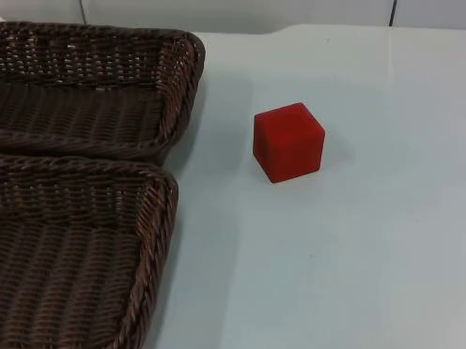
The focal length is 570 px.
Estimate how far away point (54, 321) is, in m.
0.44
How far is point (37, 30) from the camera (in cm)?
61.5
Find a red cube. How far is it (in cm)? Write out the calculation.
Pixel: (287, 141)
Opposite edges: (279, 108), (298, 177)
Size in pixels = sqrt((298 - 279)**2 + (177 - 108)**2) = 72 px
True size ~ 6.6 cm
Distance = focal length * true size / size in pixels = 570 * 6.6 / 72 = 52.2 cm
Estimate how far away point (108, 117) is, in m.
0.59
